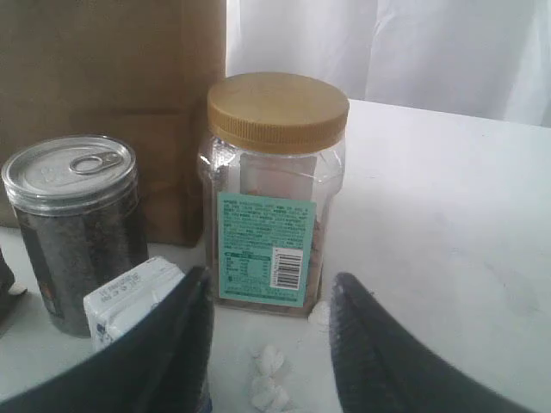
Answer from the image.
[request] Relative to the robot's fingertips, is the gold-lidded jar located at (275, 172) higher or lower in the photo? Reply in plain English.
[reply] The gold-lidded jar located at (275, 172) is higher in the photo.
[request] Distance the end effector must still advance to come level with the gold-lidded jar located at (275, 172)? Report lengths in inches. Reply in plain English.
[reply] Close to 5.6 in.
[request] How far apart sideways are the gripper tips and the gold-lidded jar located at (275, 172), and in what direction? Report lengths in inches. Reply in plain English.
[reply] Roughly 0.1 in right for the gold-lidded jar located at (275, 172).
